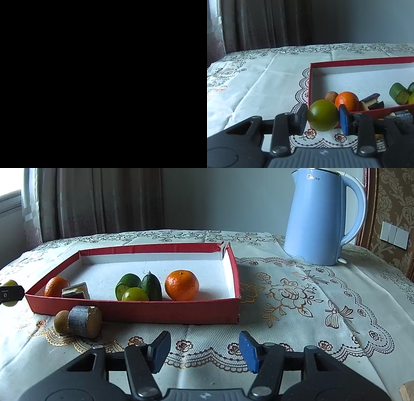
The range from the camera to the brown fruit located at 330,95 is 25.7 cm.
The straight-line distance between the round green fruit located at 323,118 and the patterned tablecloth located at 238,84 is 31.0 cm.
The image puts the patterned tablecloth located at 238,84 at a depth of 36.3 cm.
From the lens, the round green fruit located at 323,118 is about 13.0 cm away.
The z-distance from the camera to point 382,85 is 30.5 cm.
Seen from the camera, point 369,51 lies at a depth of 51.5 cm.
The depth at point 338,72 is 36.7 cm.
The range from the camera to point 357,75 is 35.2 cm.
